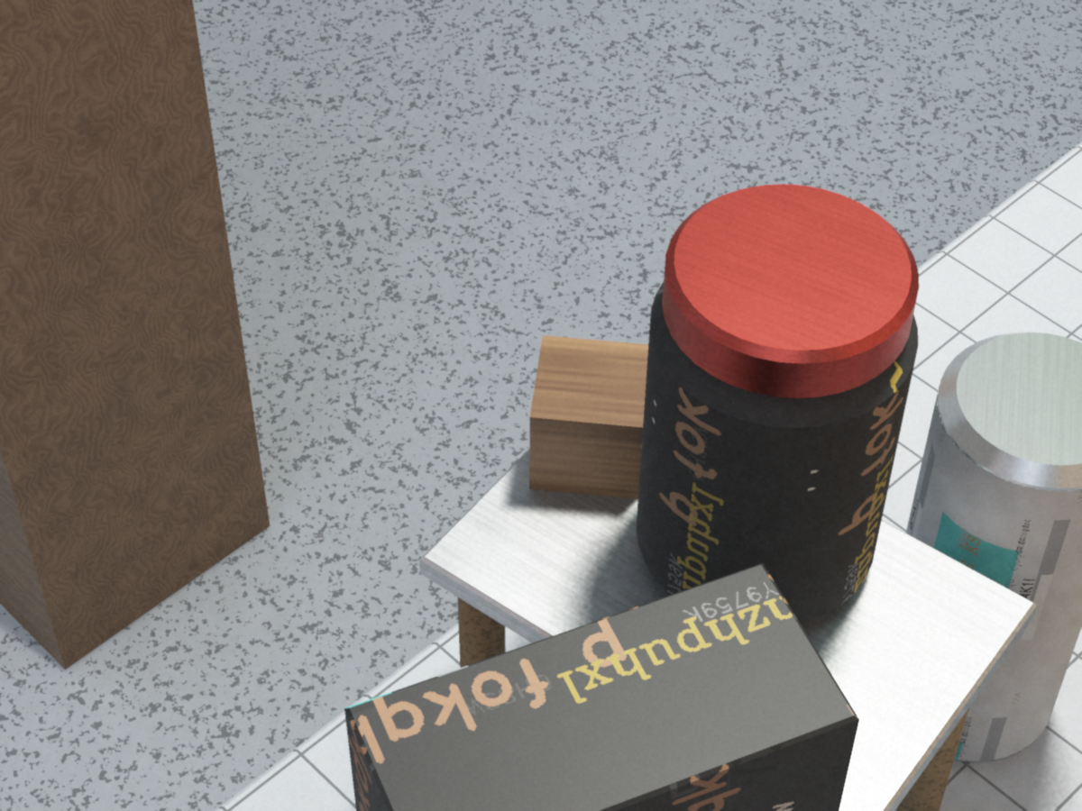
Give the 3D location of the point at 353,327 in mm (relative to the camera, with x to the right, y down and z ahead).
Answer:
(-161, -67, 1770)

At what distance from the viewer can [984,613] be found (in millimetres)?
515

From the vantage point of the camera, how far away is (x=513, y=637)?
63.2 centimetres

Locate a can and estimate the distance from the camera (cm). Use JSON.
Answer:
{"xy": [1011, 514], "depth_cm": 51.5}

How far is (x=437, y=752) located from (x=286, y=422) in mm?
1327

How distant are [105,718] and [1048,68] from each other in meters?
1.106

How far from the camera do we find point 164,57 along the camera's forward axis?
1248mm

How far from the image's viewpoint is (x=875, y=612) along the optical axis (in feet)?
1.688

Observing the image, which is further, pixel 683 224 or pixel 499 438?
pixel 499 438

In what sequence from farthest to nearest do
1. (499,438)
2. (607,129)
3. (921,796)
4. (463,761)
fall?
(607,129) > (499,438) > (921,796) > (463,761)

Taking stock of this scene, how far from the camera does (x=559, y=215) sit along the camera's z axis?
1.864 meters

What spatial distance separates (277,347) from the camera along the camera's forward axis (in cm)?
175.4

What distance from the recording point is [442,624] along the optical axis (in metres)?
1.564

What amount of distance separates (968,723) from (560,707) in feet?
0.744

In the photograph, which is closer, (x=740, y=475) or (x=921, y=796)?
(x=740, y=475)

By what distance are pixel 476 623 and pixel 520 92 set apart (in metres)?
1.489

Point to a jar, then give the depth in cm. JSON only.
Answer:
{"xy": [775, 393], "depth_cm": 44.4}

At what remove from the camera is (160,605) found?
1.573 m

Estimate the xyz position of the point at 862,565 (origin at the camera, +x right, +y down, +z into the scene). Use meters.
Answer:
(0.079, 0.039, 0.504)
